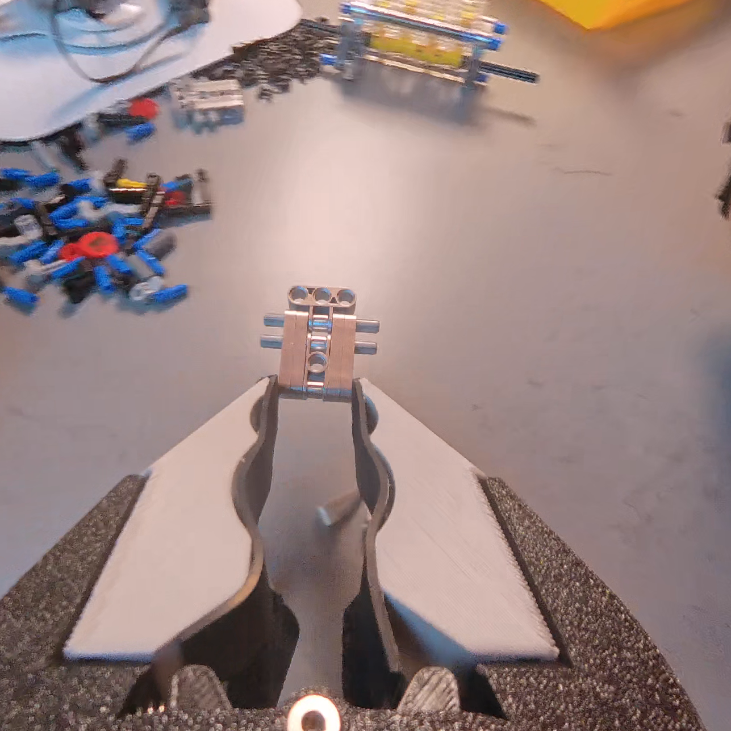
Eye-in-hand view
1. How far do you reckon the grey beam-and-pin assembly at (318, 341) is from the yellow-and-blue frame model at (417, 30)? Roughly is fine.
24 cm
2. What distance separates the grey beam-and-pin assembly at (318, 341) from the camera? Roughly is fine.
15 cm
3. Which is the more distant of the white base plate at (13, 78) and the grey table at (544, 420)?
The white base plate
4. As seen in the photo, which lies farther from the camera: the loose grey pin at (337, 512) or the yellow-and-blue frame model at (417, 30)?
The yellow-and-blue frame model
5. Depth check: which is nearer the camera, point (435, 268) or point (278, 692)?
Point (278, 692)
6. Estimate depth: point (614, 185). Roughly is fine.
30 cm
